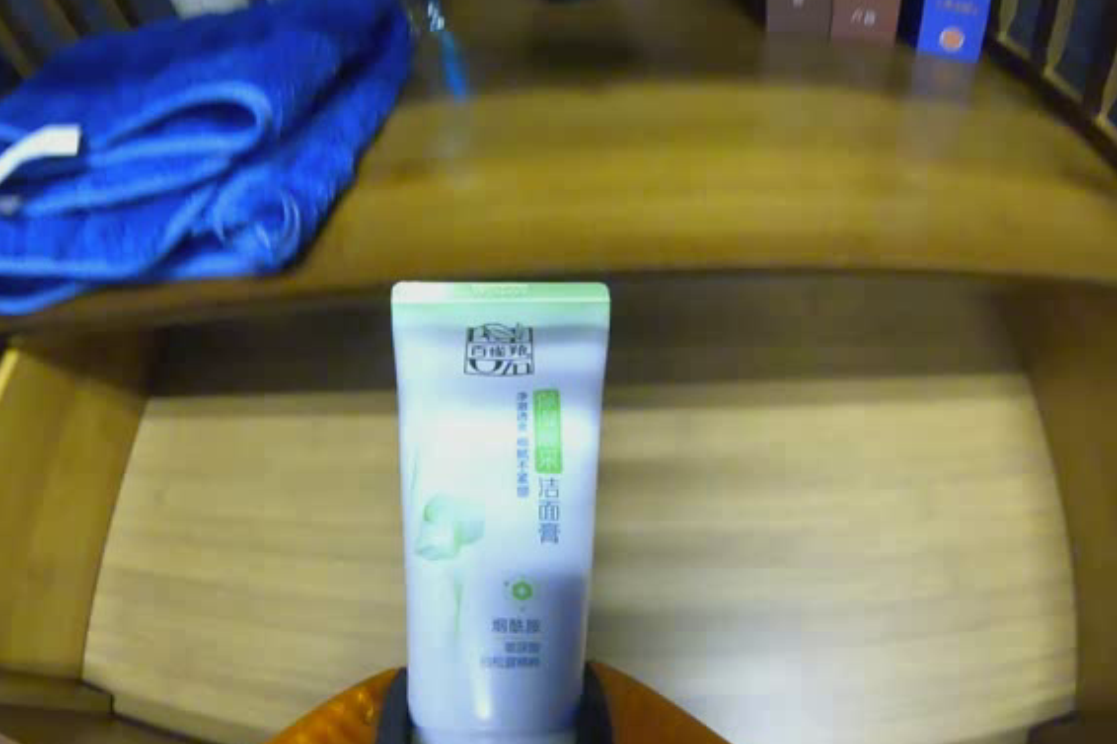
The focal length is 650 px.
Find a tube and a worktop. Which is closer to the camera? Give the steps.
Tube: at (500, 514), depth ~ 11.4 cm
Worktop: at (723, 178), depth ~ 18.9 cm
Depths: 11.4 < 18.9
Answer: tube
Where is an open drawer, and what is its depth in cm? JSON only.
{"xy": [861, 553], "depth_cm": 23.1}
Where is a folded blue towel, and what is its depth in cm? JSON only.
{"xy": [180, 158], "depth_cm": 18.3}
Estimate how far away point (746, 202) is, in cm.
18.2
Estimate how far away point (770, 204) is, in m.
0.180
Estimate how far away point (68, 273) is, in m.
0.199
